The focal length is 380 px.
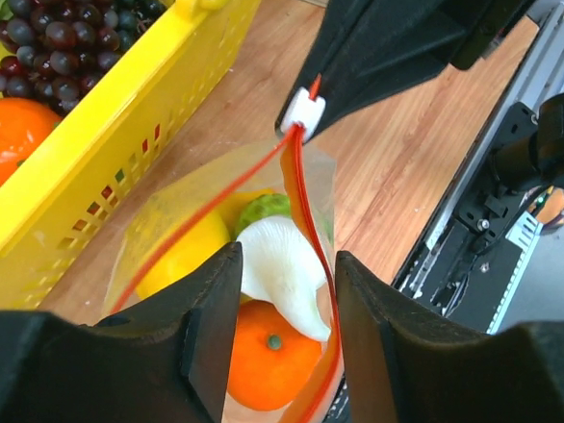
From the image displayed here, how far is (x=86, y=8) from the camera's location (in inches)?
12.66

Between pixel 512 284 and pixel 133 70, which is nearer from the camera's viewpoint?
pixel 133 70

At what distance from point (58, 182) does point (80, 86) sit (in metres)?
0.228

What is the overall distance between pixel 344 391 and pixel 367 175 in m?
0.234

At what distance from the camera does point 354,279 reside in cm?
10.7

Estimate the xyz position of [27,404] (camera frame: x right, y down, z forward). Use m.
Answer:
(-0.023, 0.018, 0.034)

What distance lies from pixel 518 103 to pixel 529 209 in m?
0.145

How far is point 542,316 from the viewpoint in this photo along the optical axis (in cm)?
45.3

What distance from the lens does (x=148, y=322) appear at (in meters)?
0.073

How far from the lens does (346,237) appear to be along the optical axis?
0.412 meters

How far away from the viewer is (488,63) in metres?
0.507

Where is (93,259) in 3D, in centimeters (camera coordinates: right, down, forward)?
(-17.4, 4.4, 34.8)

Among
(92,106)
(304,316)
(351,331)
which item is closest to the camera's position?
(351,331)

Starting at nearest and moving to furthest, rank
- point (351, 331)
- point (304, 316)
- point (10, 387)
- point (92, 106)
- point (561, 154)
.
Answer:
point (10, 387) → point (351, 331) → point (92, 106) → point (304, 316) → point (561, 154)

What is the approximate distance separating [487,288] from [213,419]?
43.0 cm

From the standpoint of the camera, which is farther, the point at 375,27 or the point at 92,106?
the point at 92,106

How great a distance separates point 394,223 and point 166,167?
10.10 inches

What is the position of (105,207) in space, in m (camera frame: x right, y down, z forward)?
(-0.142, -0.004, 0.304)

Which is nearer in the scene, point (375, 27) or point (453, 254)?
point (375, 27)

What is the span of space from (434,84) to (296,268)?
1.227 feet

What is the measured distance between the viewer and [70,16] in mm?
322

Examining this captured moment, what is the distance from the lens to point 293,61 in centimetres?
43.5

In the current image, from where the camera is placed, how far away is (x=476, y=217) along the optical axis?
44.8 centimetres
